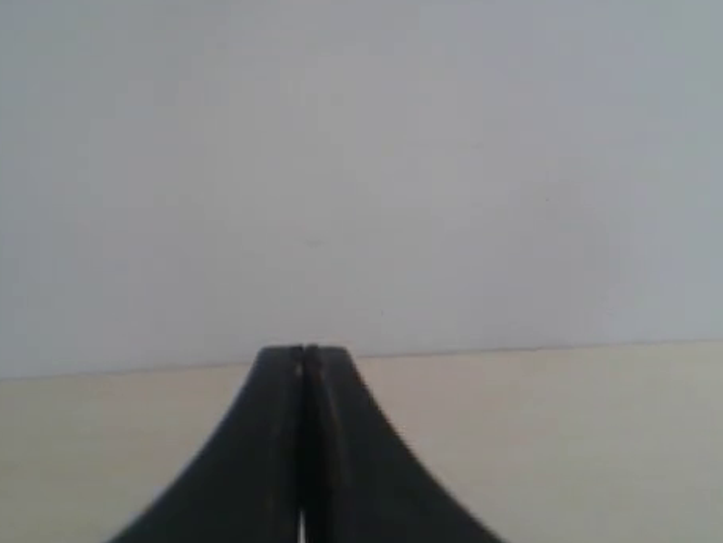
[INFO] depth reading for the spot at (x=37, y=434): 644 mm
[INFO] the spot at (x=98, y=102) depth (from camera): 603 mm
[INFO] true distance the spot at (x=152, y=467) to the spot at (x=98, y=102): 291 mm
